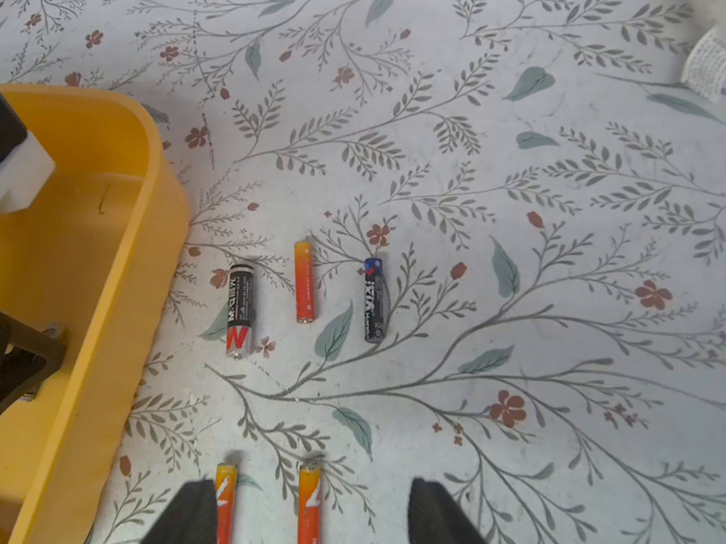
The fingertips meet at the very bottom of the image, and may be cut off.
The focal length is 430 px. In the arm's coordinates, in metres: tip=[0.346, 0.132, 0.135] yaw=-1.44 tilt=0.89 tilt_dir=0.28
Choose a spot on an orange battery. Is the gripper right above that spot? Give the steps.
Orange battery: pixel (309, 520)
Going straight down, the gripper lands at: (359, 487)
Gap right in the picture ≈ -0.023 m
Gap up in the picture ≈ -0.013 m
Picture right, in the arm's axes = (cos(yaw), sin(yaw)) = (cos(-1.44), sin(-1.44)) = (0.130, -0.991)
Picture up, in the arm's axes = (-sin(yaw), cos(yaw)) = (0.991, 0.130)
Move = gap right × picture right + gap up × picture up = -0.023 × (0.130, -0.991) + (-0.013) × (0.991, 0.130) = (-0.016, 0.021) m
Goal = tip + move = (0.346, 0.132) + (-0.016, 0.021) = (0.330, 0.153) m
Length of the move = √((-0.016)² + 0.021²) = 0.026 m
Lined up (within 0.02 m)? 0.026 ≥ 0.02, so no
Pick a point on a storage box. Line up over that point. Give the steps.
Storage box: pixel (113, 340)
Going straight down, the gripper lands at: (359, 487)
Gap right in the picture ≈ -0.107 m
Gap up in the picture ≈ 0.058 m
Picture right, in the arm's axes = (cos(yaw), sin(yaw)) = (cos(-1.44), sin(-1.44)) = (0.130, -0.991)
Picture up, in the arm's axes = (-sin(yaw), cos(yaw)) = (0.991, 0.130)
Move = gap right × picture right + gap up × picture up = -0.107 × (0.130, -0.991) + 0.058 × (0.991, 0.130) = (0.044, 0.114) m
Goal = tip + move = (0.346, 0.132) + (0.044, 0.114) = (0.390, 0.246) m
Length of the move = √(0.044² + 0.114²) = 0.122 m
Lined up already (within 0.02 m)? 0.122 ≥ 0.02, so no
